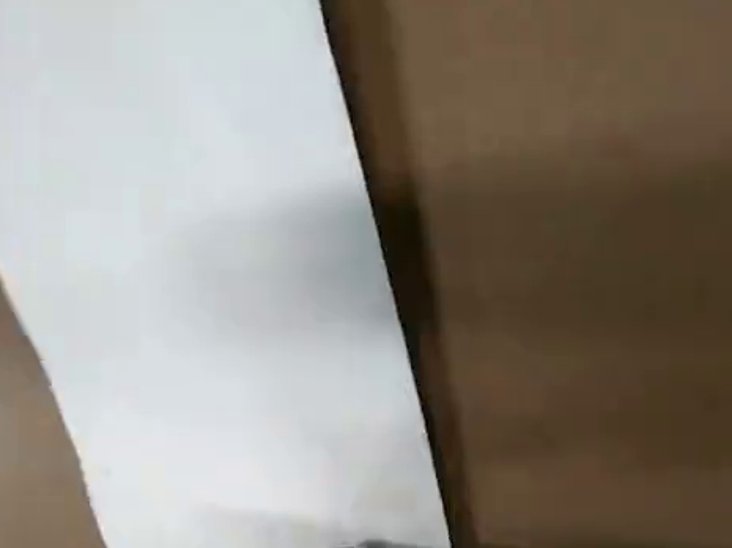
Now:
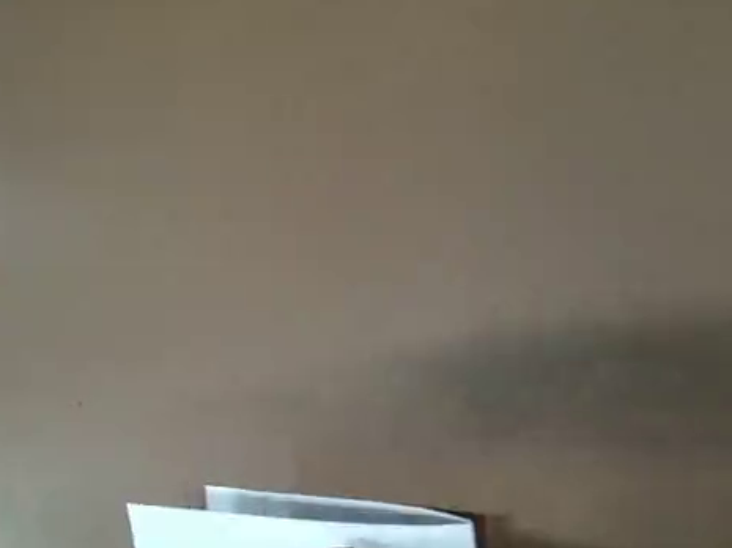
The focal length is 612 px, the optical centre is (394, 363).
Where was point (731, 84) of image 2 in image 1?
out of view
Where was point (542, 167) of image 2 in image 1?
out of view
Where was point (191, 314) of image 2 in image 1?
out of view
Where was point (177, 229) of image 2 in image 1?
out of view
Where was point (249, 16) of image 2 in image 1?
out of view
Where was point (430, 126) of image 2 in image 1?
out of view
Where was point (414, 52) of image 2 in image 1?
out of view
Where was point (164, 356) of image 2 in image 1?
out of view
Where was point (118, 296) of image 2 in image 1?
out of view
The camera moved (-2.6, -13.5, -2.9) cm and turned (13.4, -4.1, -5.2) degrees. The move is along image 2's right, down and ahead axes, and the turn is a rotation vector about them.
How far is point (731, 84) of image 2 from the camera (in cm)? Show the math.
Same point in image 1: out of view, so can't triangulate
Estimated depth ≈ 11.9 cm
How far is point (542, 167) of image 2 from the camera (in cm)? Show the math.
Same point in image 1: out of view, so can't triangulate
Estimated depth ≈ 14.8 cm
